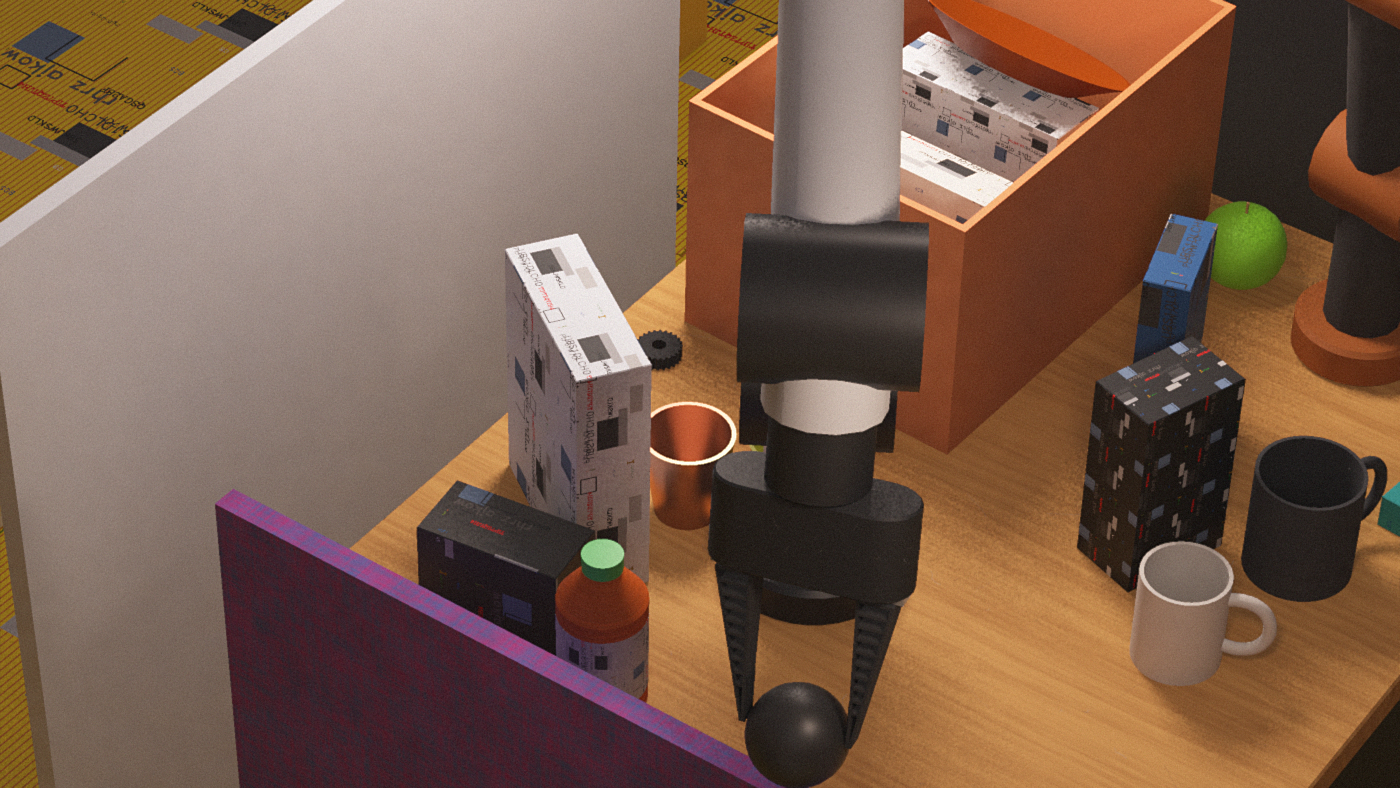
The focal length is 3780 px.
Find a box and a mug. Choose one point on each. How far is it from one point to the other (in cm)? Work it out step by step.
Box: pixel (1159, 457), depth ≈ 275.0 cm
Mug: pixel (1189, 615), depth ≈ 270.7 cm
Offset across the image ≈ 11.4 cm
Depth offset = 275.0 - 270.7 = 4.3 cm
Distance = √(offset across the image² + depth offset²) = √(11.4² + 4.3²) = 12.2 cm
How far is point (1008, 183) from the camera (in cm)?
293.2
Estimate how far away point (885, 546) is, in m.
2.328
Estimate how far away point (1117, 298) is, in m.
3.086
